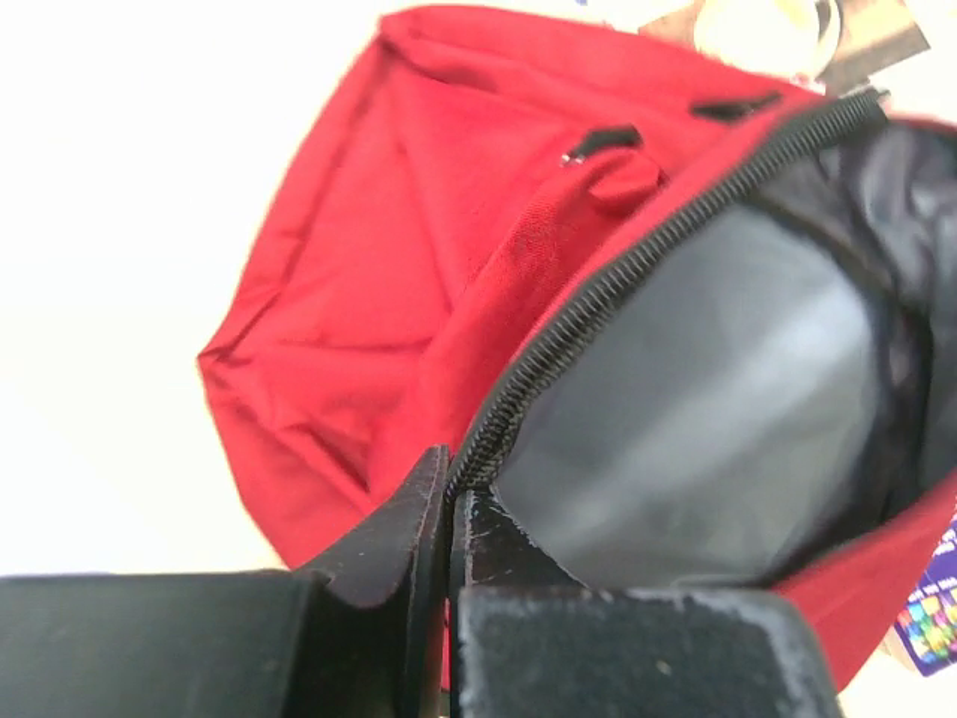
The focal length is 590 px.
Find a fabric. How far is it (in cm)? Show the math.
Pixel: (420, 193)
Opposite edges: (217, 426), (629, 34)
Size in the image = sqrt((629 - 217)^2 + (426 - 34)^2) = 569 px
Physical size: about 34.0 cm
Depth = focal length * physical size / size in the image = 590 * 34.0 / 569 = 35.3 cm
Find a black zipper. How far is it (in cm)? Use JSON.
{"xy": [559, 358], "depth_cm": 12.3}
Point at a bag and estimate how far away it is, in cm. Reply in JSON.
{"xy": [639, 272], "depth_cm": 13.1}
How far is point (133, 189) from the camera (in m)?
0.496
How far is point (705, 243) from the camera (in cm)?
30.8
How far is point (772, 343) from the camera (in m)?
0.299
